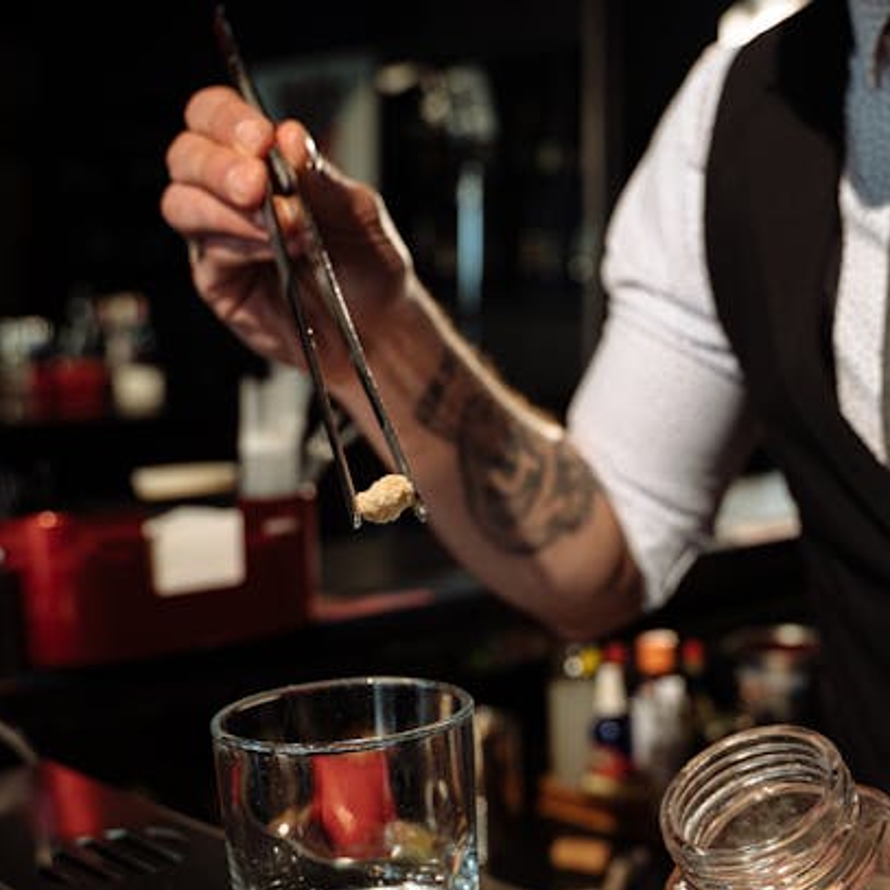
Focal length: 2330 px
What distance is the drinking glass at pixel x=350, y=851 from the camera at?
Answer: 0.731 metres
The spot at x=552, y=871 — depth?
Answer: 1.315 metres
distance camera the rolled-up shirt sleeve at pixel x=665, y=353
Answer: 1.114 metres
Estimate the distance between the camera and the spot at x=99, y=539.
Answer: 1.165 metres
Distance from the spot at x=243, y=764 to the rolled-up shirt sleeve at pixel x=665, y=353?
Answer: 0.450 metres
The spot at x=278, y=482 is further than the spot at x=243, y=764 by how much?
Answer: 0.519 metres
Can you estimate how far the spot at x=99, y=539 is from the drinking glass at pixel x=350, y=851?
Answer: 0.477 metres
